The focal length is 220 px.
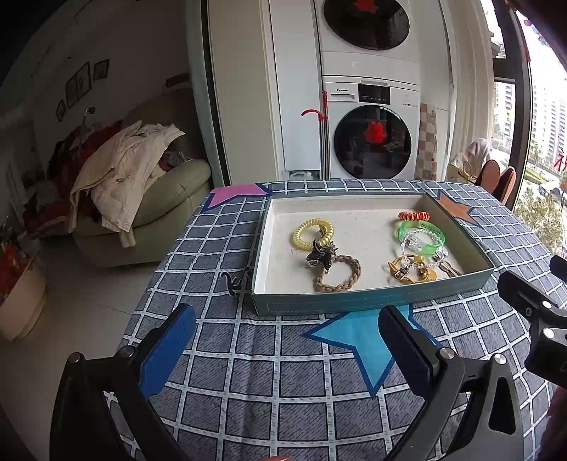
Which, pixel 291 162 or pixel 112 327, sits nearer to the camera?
pixel 112 327

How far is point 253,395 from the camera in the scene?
147 millimetres

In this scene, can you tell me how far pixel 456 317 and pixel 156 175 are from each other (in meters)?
1.156

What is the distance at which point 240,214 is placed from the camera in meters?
0.398

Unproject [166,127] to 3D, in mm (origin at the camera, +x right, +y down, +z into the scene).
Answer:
(-665, -642, 966)

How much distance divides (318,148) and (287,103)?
336mm

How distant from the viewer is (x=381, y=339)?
0.581ft

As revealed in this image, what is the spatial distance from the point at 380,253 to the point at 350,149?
1.107m

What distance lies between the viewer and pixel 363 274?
0.802ft

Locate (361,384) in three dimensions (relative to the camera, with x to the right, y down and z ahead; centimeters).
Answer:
(6.3, 11.8, 14.6)

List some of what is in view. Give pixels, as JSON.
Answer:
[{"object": "yellow coil tie", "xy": [314, 232]}]

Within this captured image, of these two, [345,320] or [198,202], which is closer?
[345,320]

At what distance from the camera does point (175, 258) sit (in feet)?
0.994

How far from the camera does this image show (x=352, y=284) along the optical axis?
0.747ft

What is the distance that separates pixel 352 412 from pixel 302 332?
3.56 inches

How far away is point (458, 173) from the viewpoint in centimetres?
82.2

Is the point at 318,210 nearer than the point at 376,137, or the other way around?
the point at 318,210

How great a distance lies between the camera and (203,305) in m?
0.234
